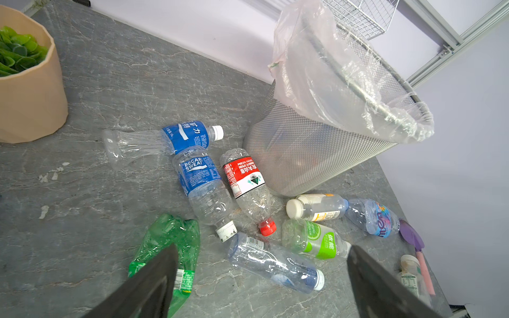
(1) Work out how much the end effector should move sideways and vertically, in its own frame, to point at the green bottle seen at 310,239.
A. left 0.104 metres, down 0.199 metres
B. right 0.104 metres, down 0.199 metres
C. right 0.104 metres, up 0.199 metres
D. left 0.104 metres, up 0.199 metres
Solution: B.
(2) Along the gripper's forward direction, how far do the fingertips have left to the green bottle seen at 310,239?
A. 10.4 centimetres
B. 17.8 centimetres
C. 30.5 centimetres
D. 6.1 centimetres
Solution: B.
